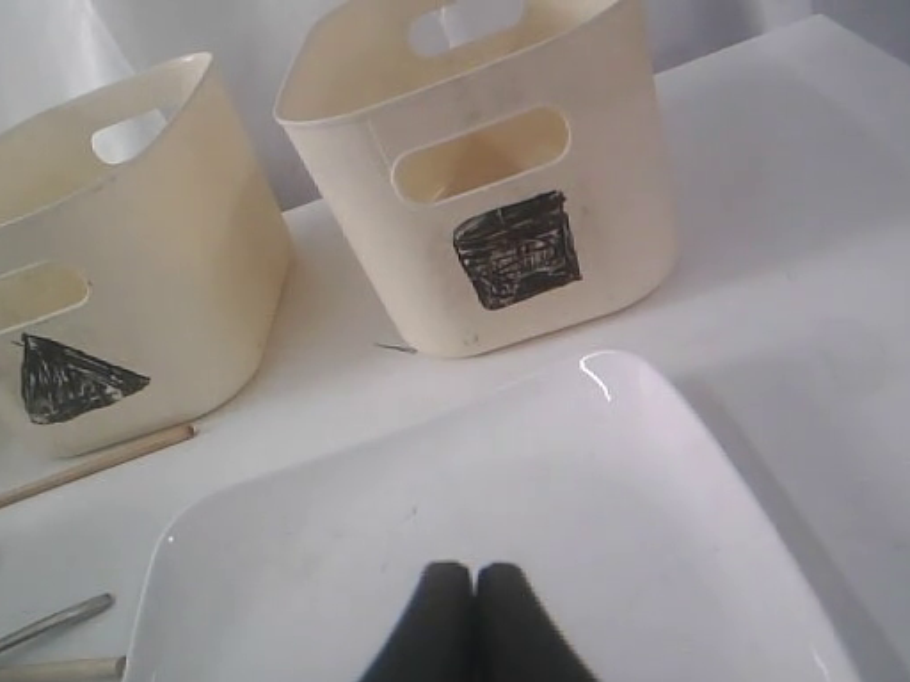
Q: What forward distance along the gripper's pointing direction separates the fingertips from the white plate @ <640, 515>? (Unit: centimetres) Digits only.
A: 20.1
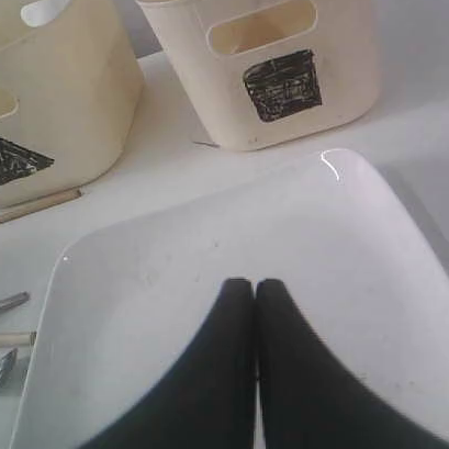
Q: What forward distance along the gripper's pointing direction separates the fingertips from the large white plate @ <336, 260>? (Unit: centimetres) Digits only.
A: 19.8
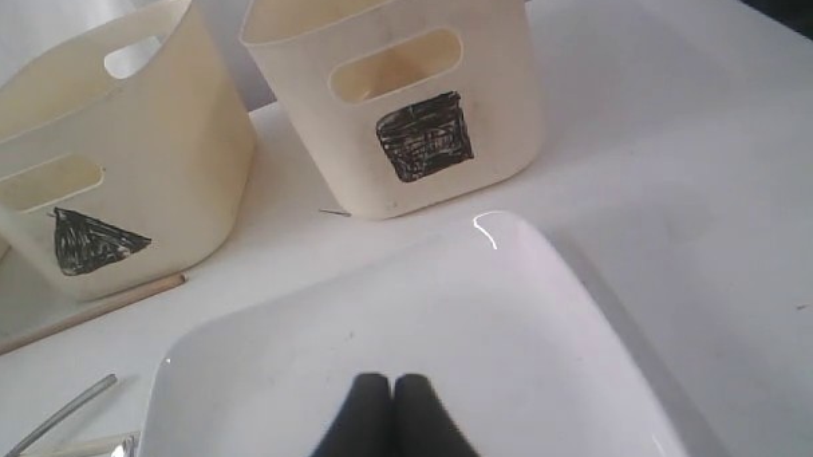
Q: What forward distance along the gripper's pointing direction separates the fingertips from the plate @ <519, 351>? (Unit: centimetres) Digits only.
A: 19.2
